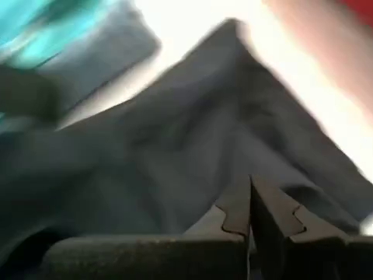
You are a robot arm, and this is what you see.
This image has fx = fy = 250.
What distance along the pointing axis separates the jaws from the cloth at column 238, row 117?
169 mm
